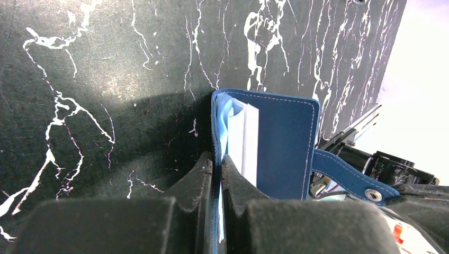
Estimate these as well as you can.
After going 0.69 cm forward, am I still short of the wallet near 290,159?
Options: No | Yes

Yes

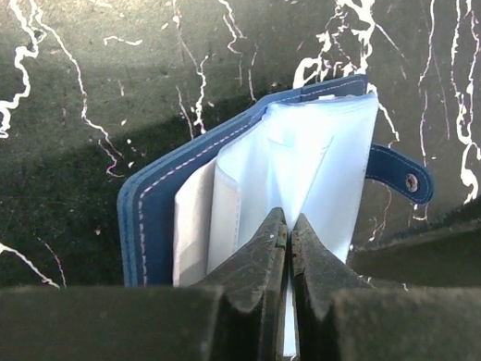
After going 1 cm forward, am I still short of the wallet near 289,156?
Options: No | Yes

Yes

